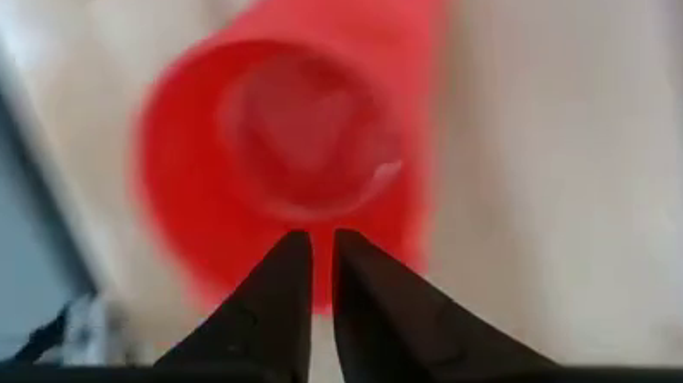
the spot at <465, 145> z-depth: 19.2 cm
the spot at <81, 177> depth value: 23.1 cm
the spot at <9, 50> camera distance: 21.0 cm
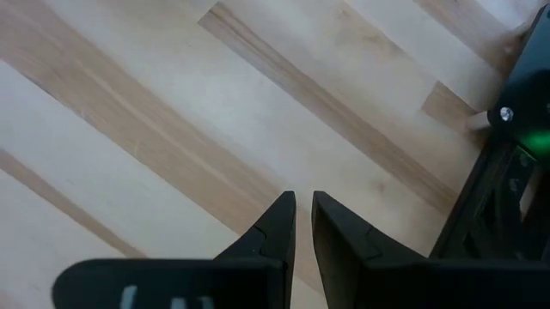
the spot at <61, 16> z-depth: 16.1 cm
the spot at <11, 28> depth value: 15.5 cm
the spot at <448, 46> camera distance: 21.7 cm
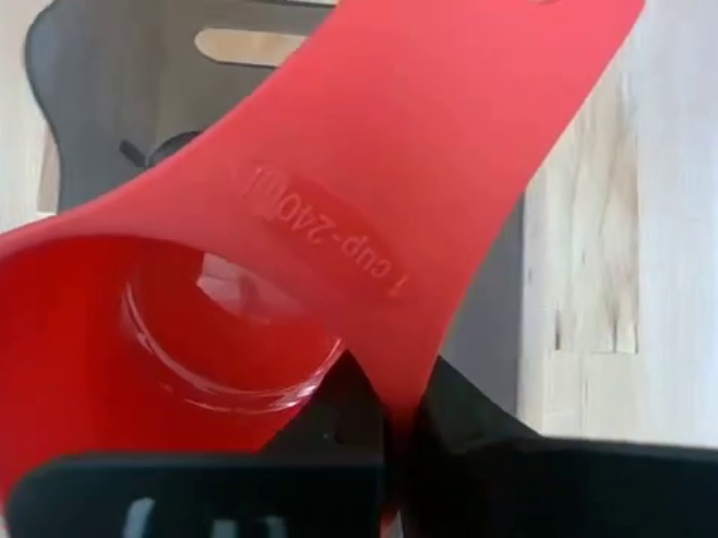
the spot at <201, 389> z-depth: 13.8 cm
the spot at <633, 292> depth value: 22.2 cm
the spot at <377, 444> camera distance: 6.0 cm
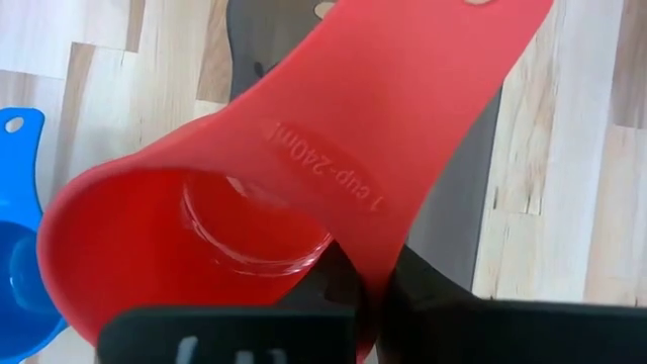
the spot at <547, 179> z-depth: 24.5 cm
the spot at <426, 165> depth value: 8.0 cm
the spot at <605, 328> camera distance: 3.4 cm
